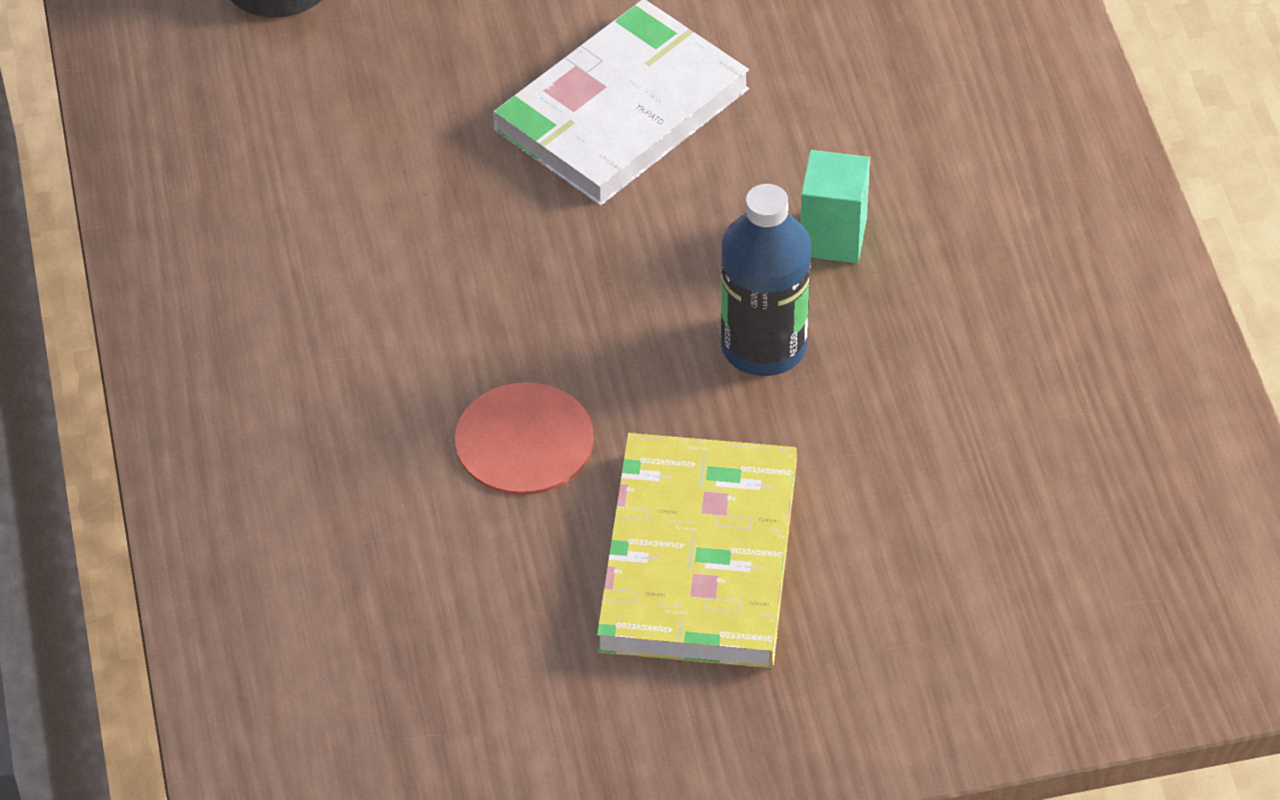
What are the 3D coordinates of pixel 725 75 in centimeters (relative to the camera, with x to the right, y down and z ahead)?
(6.8, -25.8, 281.0)

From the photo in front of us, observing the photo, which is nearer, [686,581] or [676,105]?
[686,581]

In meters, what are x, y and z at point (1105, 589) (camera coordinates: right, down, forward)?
(0.332, 0.135, 2.520)

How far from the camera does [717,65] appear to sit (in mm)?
2817

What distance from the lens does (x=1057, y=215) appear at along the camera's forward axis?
8.998 feet

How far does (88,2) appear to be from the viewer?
290.3 centimetres

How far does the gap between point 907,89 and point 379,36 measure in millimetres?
431

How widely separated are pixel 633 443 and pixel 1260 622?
468 mm

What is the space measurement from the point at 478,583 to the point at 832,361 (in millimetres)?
330

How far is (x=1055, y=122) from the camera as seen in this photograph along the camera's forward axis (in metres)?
2.804

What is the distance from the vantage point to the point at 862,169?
267.9 centimetres

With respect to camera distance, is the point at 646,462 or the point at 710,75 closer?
the point at 646,462

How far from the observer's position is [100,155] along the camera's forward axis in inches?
110.08

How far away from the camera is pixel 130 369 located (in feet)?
8.724

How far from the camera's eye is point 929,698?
2464 mm

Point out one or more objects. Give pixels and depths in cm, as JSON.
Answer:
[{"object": "coaster", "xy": [524, 438], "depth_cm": 260.8}, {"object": "book", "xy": [698, 551], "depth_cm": 251.9}]

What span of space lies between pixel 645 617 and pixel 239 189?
53.4 cm
